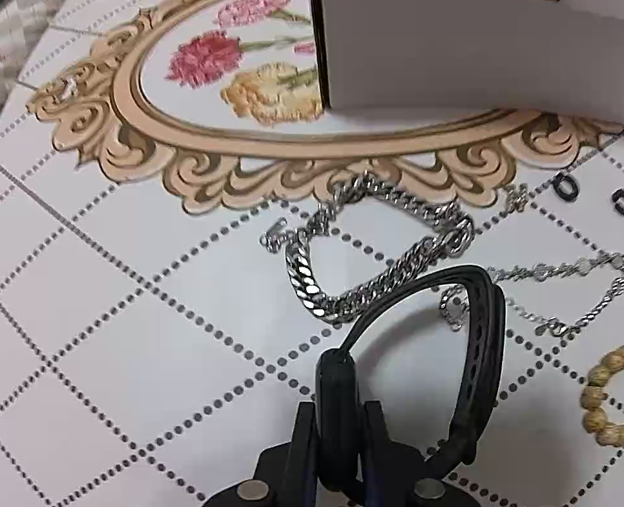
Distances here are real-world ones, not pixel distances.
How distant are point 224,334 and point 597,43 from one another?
0.196 m

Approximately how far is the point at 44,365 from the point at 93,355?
3.1 centimetres

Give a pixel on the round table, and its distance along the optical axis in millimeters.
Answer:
[75, 323], 149 millimeters

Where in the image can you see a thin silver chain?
(566, 284)

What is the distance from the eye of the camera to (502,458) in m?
0.117

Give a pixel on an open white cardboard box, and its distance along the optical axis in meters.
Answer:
[488, 45], 0.134 meters

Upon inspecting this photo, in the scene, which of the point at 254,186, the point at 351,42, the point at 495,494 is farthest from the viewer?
the point at 254,186

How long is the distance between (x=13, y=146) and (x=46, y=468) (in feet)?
0.627

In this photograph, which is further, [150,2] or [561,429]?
[150,2]

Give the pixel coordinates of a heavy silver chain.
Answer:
(372, 252)

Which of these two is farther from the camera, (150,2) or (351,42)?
(150,2)

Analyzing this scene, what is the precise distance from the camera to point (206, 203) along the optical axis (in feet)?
0.532

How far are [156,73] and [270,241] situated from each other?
13.1 cm

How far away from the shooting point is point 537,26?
11.9 centimetres

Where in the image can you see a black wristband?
[482, 336]

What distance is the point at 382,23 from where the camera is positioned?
13.0 centimetres

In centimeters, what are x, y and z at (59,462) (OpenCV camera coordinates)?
(-11.2, 8.5, 12.8)

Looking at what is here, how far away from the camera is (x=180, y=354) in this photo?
0.141m

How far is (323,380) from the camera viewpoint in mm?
113

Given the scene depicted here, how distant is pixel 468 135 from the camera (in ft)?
0.538

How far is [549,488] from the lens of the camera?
0.360 ft

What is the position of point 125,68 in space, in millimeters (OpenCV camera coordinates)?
(-112, -115, 203)
